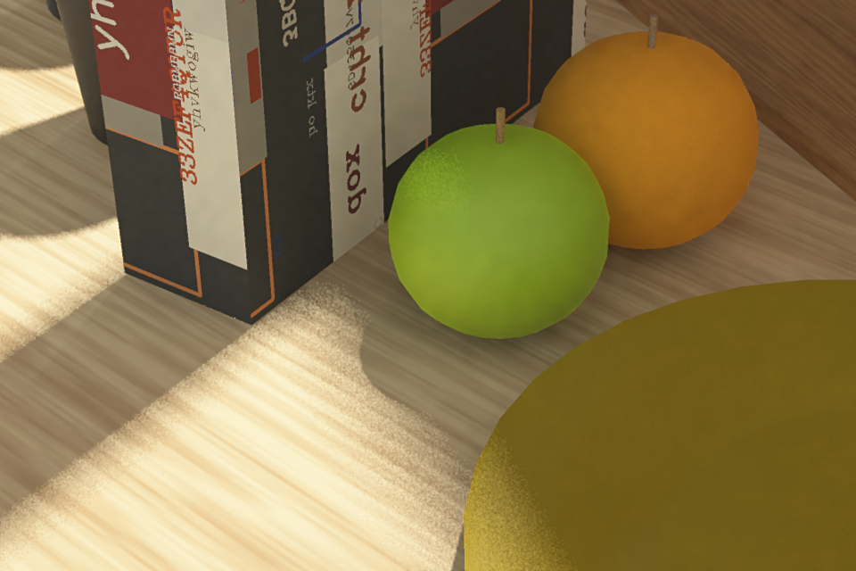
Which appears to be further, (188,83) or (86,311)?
(86,311)

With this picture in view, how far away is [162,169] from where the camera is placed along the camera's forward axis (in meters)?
0.49

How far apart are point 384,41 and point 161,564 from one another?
0.18m

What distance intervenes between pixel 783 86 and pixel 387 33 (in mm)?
166

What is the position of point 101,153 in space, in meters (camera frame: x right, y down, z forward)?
(-0.113, -0.046, 0.593)

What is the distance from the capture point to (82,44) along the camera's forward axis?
571mm

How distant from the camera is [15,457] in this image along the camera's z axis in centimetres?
45.9

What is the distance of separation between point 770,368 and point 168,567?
17.2 centimetres

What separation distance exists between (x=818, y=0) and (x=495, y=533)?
0.34 metres

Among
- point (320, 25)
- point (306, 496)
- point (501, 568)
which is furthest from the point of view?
point (320, 25)

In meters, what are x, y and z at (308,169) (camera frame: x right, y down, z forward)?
(-0.035, -0.034, 0.506)

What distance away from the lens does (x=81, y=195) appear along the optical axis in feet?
1.87

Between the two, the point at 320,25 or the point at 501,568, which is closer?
the point at 501,568

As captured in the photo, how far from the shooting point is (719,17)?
2.155 feet

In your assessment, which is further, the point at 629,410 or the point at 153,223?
the point at 153,223

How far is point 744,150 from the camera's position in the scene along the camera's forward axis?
512mm

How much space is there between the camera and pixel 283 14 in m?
0.47

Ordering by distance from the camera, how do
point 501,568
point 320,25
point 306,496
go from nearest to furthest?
1. point 501,568
2. point 306,496
3. point 320,25

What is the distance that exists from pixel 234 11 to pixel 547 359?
0.13 metres

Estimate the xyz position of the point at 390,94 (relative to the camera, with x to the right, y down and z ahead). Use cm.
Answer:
(-1.2, -5.9, 53.1)

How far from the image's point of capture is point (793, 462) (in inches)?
17.65

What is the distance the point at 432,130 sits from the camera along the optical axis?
1.838ft

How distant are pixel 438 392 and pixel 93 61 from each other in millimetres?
180
